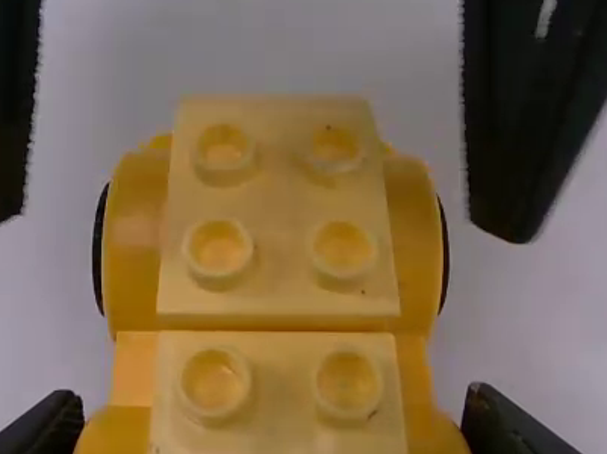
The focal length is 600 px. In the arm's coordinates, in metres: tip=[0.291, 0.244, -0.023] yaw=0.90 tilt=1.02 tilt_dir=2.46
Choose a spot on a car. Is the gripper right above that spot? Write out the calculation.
Car: pixel (279, 289)
Where the gripper would land: (271, 421)
Offset right in the image ~ 0.001 m
Offset up in the image ~ 0.011 m
Image right, in the arm's axes = (cos(yaw), sin(yaw)) = (cos(0.90), sin(0.90)) = (0.622, 0.783)
Image up, in the arm's axes = (-sin(yaw), cos(yaw)) = (-0.783, 0.622)
Move = offset right * image right + offset up * image up = 0.001 * (0.622, 0.783) + 0.011 * (-0.783, 0.622) = (-0.008, 0.008) m
Target = tip + move = (0.291, 0.244) + (-0.008, 0.008) = (0.283, 0.252) m
Length of the move = sqrt((-0.008)**2 + 0.008**2) = 0.011 m
Lined up (within 0.02 m)? 0.011 < 0.02, so yes
